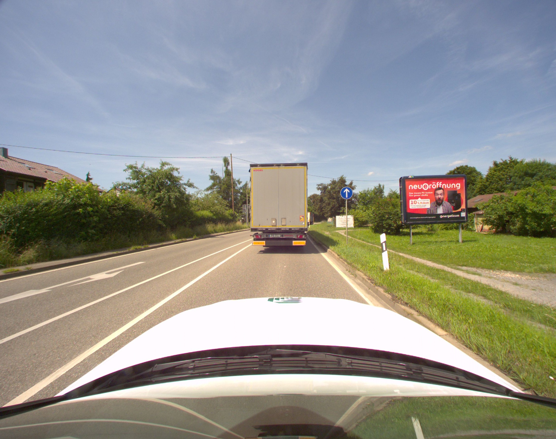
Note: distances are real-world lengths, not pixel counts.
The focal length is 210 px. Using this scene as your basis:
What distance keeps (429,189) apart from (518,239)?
19.5 feet

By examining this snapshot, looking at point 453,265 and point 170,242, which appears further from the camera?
point 170,242

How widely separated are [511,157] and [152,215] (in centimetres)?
5693

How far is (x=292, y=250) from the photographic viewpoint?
32.6 feet

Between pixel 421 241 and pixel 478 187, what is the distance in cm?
4052

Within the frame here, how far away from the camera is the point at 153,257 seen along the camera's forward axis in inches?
350

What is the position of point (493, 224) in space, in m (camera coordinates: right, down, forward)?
(16.61, 0.50, 16.32)

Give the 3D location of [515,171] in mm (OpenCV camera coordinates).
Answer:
(39452, -7768, 35159)

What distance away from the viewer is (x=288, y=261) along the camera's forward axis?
736cm

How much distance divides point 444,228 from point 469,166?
128 ft

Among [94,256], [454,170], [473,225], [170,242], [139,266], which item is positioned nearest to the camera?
[139,266]

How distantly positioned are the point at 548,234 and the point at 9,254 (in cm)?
2812

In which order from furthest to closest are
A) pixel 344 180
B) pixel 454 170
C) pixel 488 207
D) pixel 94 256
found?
pixel 454 170, pixel 344 180, pixel 488 207, pixel 94 256

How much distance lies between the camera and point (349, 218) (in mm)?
30286

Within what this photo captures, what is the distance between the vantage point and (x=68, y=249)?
28.7 ft

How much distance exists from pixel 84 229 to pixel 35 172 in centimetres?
2517

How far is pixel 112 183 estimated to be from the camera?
1576cm

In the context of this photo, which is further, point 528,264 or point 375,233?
point 375,233

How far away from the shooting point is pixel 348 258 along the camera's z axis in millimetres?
6670

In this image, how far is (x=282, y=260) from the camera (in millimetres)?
8629

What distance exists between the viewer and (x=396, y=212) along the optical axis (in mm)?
17002

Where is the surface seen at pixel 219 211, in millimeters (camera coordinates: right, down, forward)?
(-7971, -859, 26441)

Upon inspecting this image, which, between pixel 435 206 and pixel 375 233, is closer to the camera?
pixel 435 206
